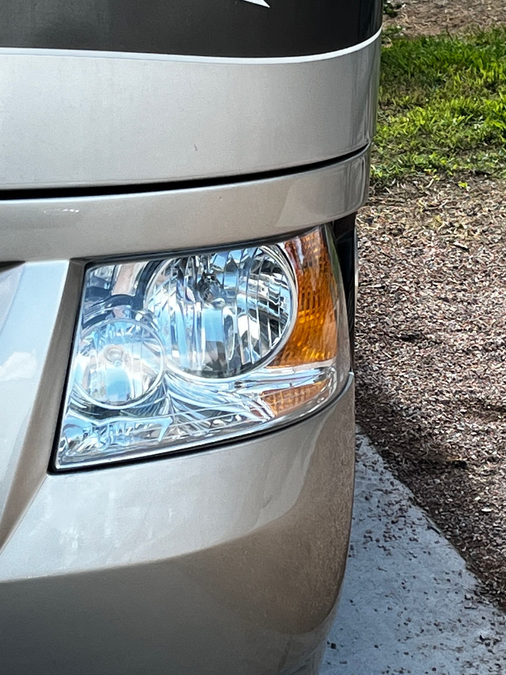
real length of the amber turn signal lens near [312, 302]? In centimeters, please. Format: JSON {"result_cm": 19}
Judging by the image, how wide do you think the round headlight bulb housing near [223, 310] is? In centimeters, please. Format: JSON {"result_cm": 20}
